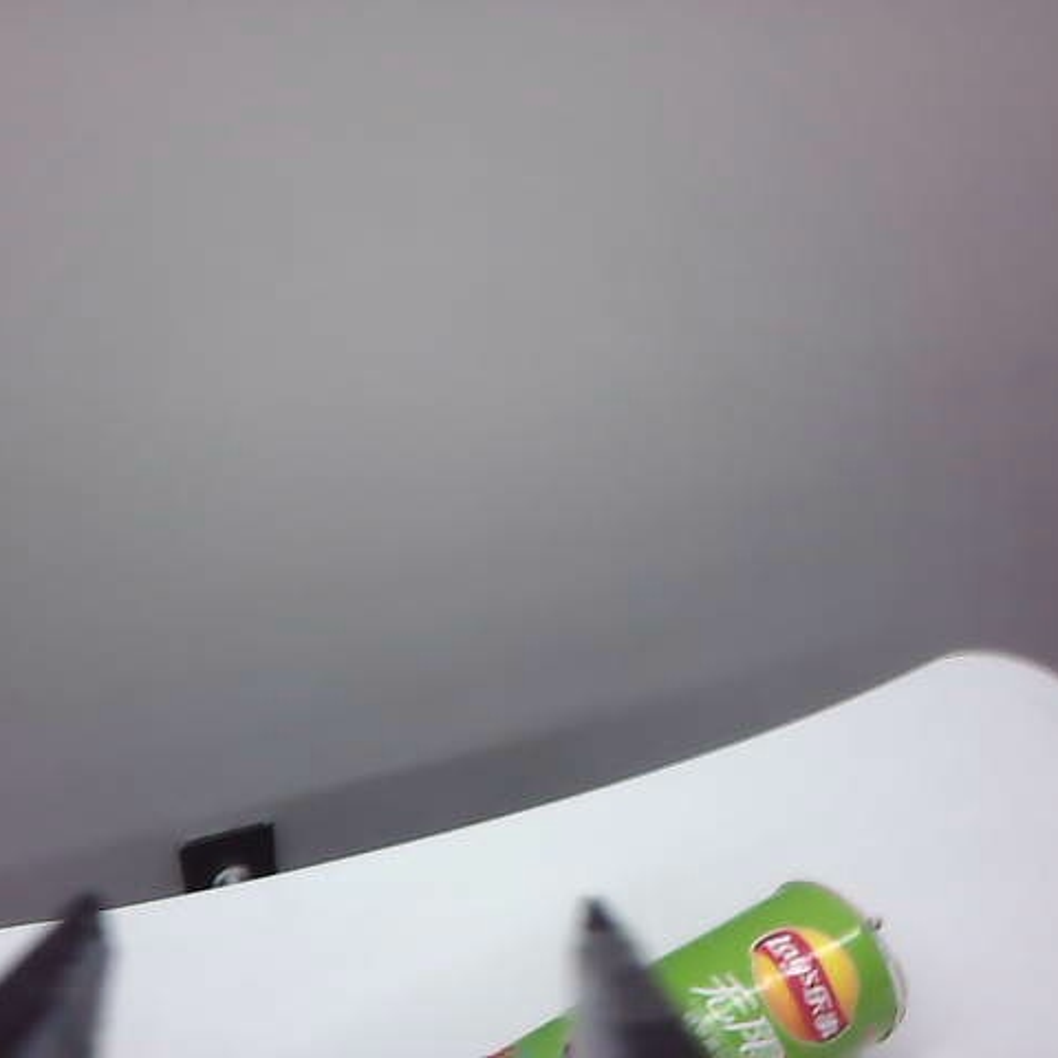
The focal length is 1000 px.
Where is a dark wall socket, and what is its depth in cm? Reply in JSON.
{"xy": [230, 856], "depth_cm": 94.1}
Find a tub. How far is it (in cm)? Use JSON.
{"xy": [792, 995], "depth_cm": 37.4}
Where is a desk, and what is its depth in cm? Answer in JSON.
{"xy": [946, 772], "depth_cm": 58.3}
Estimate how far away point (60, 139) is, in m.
0.64
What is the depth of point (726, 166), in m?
0.81
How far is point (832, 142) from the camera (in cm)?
83.3
